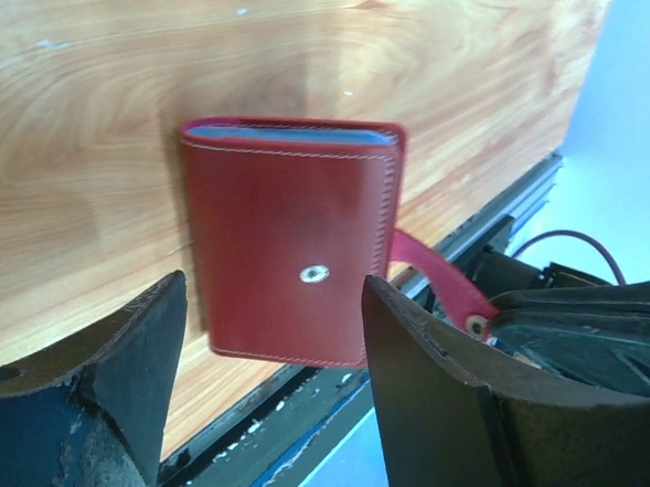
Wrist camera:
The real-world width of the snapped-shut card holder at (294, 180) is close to 7 cm.
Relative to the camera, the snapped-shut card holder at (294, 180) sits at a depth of 16 cm.
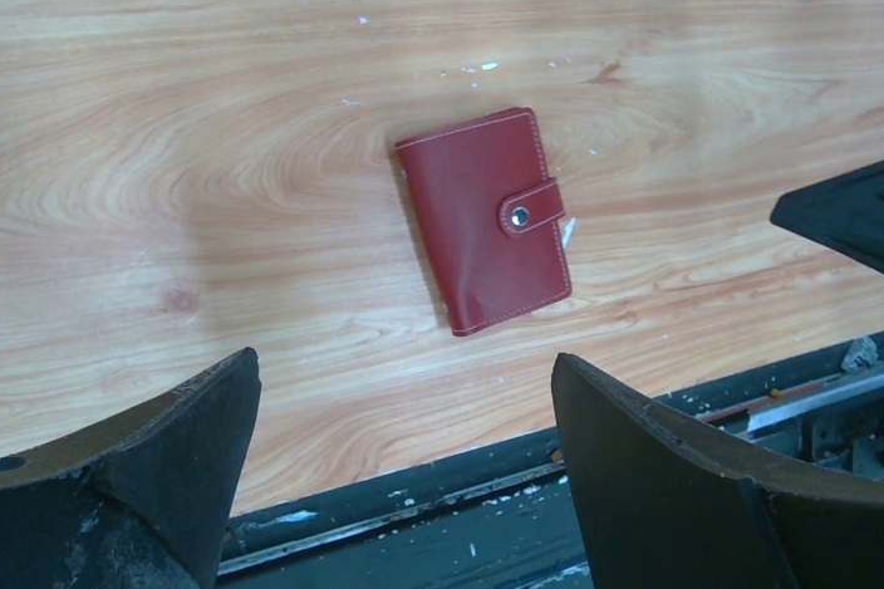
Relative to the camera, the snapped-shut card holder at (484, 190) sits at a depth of 27 cm.
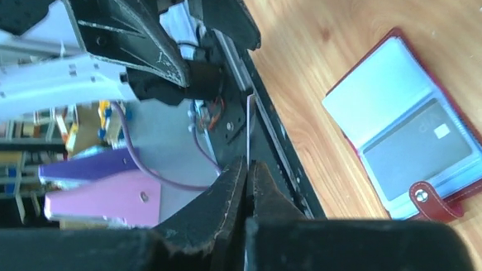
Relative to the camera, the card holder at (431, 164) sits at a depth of 29 cm.
